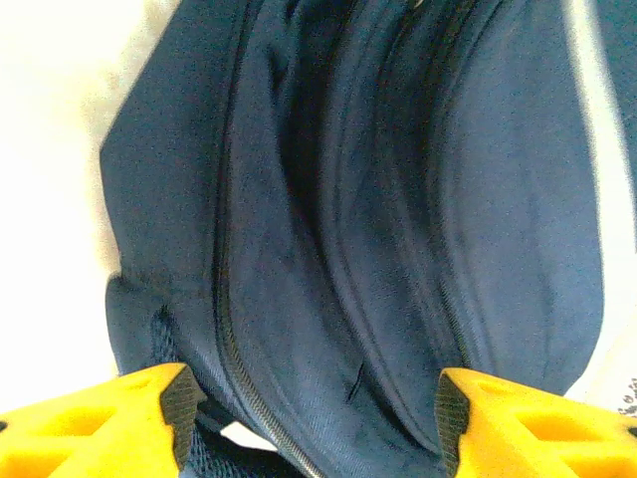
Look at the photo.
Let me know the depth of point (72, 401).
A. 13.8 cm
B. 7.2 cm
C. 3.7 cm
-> B.
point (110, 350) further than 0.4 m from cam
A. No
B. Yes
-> A.
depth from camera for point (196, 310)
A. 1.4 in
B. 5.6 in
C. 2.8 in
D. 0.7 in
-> B.
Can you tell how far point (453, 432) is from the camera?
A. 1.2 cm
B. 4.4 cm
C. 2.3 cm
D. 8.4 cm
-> D.
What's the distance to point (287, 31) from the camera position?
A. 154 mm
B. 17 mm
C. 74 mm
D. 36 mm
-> A.
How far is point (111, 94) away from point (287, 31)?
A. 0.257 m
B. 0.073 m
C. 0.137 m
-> B.
